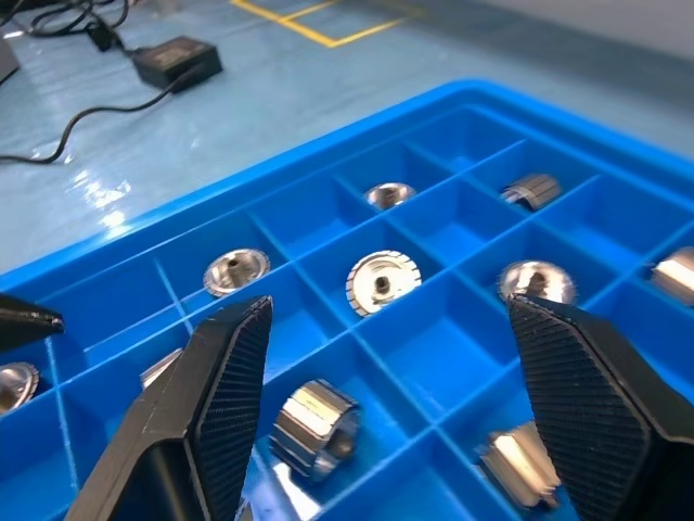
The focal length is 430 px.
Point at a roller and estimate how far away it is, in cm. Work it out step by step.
Position in the image: (316, 427)
Edge pixels: (291, 468), (341, 394)
Size in pixels = sqrt((341 - 291)^2 + (468 - 394)^2) = 89 px
Physical size: about 3.3 cm
Distance = focal length * physical size / size in pixels = 430 * 3.3 / 89 = 15.9 cm
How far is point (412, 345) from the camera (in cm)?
21.4
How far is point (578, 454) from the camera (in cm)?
7.2
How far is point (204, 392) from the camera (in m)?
0.065
